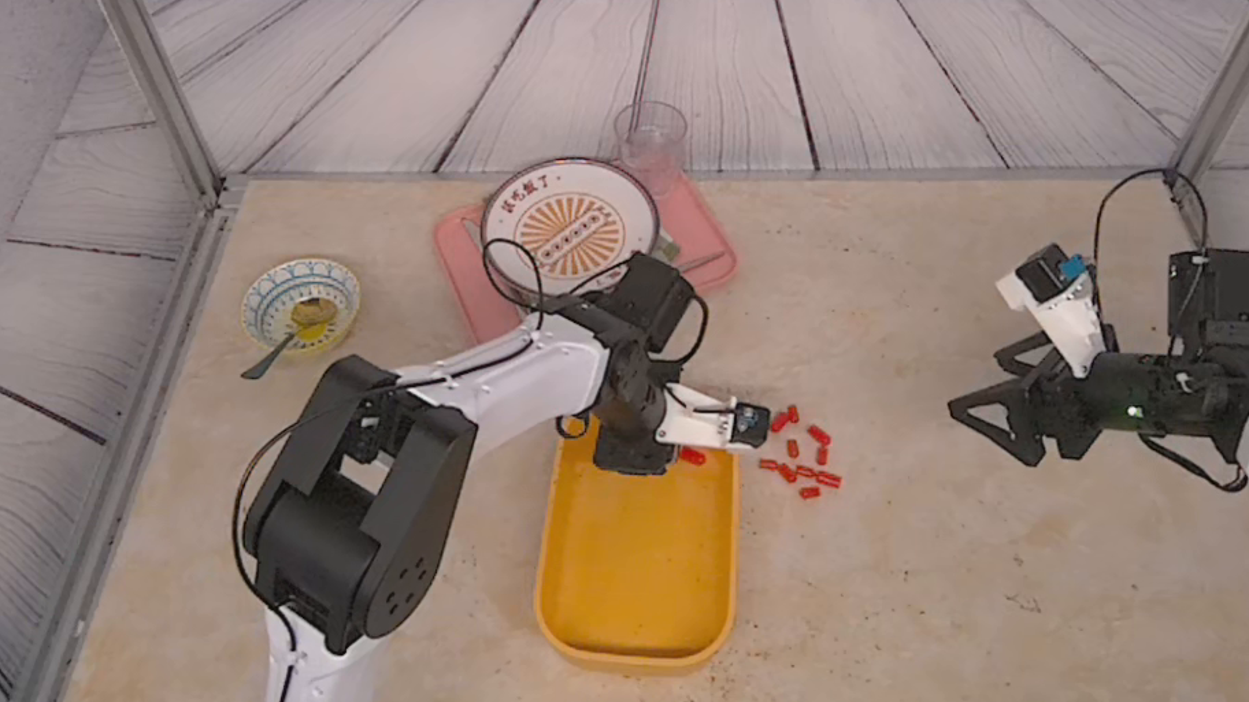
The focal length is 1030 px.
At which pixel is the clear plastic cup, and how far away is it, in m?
(651, 136), 1.223 m
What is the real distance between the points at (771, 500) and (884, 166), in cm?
48.6
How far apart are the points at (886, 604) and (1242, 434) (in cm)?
38.1
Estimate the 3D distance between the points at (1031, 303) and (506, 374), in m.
0.392
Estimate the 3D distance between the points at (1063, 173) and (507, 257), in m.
0.687
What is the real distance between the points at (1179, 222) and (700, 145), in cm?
57.6
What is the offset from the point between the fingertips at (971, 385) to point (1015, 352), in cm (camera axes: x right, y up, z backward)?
3.9, 2.6, -0.9
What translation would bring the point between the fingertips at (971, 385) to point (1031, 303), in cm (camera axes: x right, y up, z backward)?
1.7, 7.1, 8.4
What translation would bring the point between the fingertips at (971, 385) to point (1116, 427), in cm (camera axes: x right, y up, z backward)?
7.2, -1.8, 10.0
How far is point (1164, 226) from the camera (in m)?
1.200
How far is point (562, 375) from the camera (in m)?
0.679
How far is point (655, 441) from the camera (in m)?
0.882
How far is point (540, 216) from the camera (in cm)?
117.6
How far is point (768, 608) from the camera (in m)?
0.908
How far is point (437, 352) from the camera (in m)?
1.075
